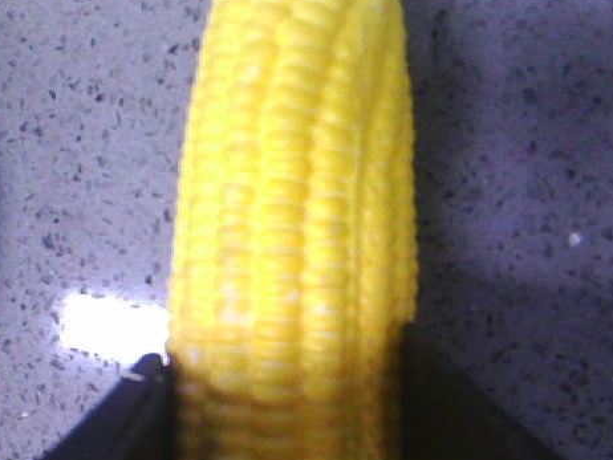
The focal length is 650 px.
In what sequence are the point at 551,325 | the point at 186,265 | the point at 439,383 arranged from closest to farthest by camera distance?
1. the point at 439,383
2. the point at 186,265
3. the point at 551,325

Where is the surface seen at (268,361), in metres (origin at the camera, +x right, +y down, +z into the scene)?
(-0.006, 0.020, 0.101)

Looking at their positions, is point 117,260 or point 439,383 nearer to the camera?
point 439,383

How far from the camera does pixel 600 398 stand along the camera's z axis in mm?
144

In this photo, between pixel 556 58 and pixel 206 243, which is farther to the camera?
pixel 556 58

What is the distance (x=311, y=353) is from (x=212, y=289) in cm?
2.1

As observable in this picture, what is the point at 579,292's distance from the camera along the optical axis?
0.14 meters

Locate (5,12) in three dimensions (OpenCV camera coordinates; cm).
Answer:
(-7.8, -5.7, 16.7)

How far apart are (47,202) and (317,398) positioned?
0.10m

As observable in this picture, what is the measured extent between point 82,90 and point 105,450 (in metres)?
0.11

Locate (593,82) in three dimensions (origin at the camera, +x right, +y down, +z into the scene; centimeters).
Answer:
(6.2, -3.2, 14.6)

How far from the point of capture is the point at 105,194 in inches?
6.38

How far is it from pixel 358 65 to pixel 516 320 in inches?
2.72

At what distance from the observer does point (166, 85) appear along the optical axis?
6.32 inches

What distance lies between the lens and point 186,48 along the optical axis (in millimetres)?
160

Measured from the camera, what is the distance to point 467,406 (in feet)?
0.29

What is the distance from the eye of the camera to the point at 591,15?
0.15 meters

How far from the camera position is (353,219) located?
0.365 feet

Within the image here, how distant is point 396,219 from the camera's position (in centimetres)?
11.6

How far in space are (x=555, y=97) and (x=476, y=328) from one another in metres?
0.05

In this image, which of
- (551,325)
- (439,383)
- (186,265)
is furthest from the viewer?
(551,325)

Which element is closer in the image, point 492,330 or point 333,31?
point 333,31

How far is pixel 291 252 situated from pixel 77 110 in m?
0.09
